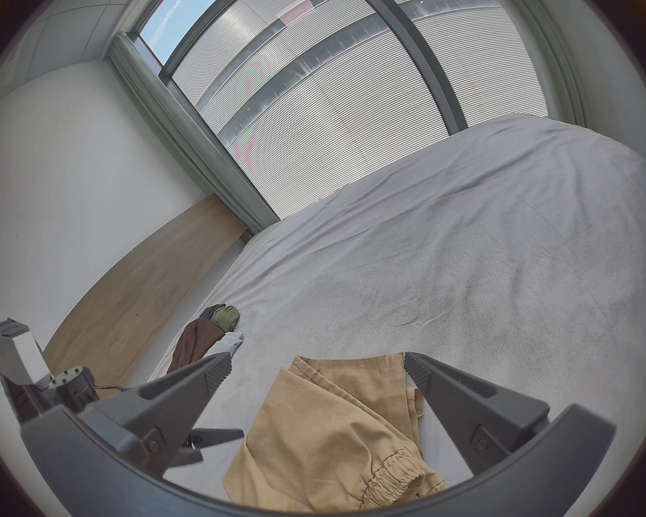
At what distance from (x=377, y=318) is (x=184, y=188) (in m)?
1.539

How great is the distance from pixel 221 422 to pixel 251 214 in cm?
130.5

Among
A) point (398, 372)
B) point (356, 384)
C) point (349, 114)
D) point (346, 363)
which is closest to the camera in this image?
point (398, 372)

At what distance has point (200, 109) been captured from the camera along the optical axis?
3.318 ft

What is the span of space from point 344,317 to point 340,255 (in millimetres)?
194

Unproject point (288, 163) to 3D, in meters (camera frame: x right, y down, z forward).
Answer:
(-0.235, -0.655, 1.187)

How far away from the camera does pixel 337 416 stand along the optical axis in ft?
0.502

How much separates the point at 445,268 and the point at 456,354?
0.139 metres

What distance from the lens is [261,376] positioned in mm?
309

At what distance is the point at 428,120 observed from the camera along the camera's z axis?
0.872 metres

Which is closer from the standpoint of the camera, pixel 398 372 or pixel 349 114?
pixel 398 372

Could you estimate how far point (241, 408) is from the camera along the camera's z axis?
26.6 cm

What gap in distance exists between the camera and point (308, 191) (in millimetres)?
1284

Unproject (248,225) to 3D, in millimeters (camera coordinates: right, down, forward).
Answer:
(-586, -264, 1402)

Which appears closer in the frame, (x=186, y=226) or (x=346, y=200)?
(x=346, y=200)

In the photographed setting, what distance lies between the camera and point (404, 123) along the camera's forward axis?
920mm

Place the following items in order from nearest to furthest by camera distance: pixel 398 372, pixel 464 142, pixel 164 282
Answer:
1. pixel 398 372
2. pixel 464 142
3. pixel 164 282

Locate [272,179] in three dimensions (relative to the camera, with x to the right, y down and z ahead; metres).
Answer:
(-0.362, -0.580, 1.272)

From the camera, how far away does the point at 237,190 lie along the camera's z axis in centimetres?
121.1

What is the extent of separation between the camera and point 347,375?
0.716 ft

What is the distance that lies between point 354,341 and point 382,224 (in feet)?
1.055

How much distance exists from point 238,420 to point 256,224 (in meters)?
1.320

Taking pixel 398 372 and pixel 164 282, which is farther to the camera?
pixel 164 282
